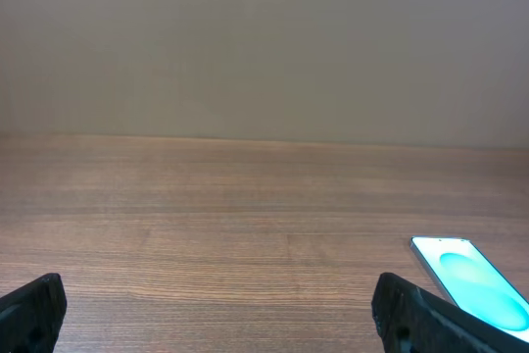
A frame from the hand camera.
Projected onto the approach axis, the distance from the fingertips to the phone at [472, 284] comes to 0.166 m.
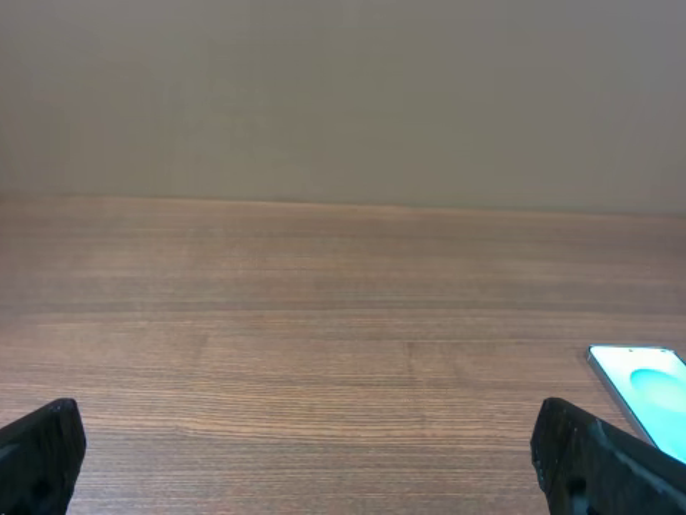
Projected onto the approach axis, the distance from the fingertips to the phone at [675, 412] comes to 0.168 m.
